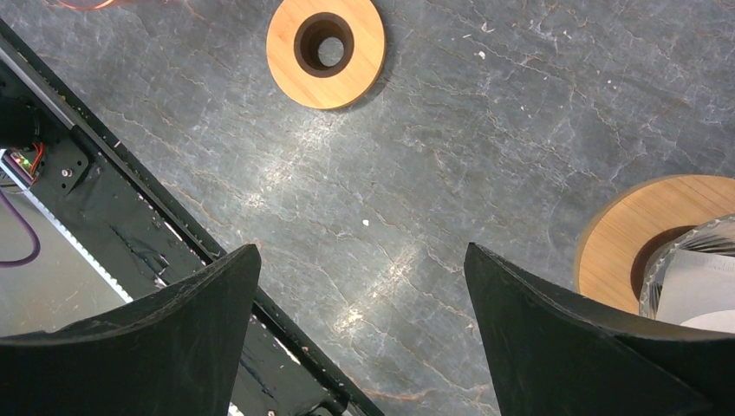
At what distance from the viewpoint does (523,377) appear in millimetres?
96

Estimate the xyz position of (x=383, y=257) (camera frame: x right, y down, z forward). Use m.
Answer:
(0.019, 0.054, 0.411)

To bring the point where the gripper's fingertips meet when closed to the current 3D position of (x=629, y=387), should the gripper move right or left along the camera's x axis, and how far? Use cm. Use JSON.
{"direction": "right", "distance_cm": 4.4}

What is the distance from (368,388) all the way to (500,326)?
1.226 ft

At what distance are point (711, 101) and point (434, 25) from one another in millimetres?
255

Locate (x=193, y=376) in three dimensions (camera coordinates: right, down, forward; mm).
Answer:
(-43, 42, 93)

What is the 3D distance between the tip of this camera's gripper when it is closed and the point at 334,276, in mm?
285

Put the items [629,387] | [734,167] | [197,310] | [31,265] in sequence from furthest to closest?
1. [31,265]
2. [734,167]
3. [197,310]
4. [629,387]

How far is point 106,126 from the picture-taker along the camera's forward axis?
0.462m

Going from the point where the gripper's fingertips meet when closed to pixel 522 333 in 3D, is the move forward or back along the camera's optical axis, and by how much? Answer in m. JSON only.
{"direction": "back", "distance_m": 0.053}

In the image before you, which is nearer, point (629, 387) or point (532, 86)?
point (629, 387)

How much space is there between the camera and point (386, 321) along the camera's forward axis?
422mm

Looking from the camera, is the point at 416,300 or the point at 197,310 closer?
the point at 197,310

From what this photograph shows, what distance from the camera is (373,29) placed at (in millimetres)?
352

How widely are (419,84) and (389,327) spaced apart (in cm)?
26.4

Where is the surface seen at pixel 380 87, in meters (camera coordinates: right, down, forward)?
(0.014, -0.125, 0.384)

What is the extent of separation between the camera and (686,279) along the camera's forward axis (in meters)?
0.162

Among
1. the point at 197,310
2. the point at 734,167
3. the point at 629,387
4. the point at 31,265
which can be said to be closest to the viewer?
the point at 629,387

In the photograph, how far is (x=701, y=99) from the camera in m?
0.329

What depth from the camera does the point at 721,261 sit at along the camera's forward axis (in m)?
0.165

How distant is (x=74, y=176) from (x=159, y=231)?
5.17 inches

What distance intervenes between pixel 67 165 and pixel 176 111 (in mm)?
169

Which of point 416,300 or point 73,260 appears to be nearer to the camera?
point 416,300

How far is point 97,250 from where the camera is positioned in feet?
1.584

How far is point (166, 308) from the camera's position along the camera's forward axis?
0.085 metres

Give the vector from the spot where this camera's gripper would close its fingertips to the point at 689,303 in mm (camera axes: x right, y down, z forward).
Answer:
(133, 21, 1)

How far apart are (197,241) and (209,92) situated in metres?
0.181
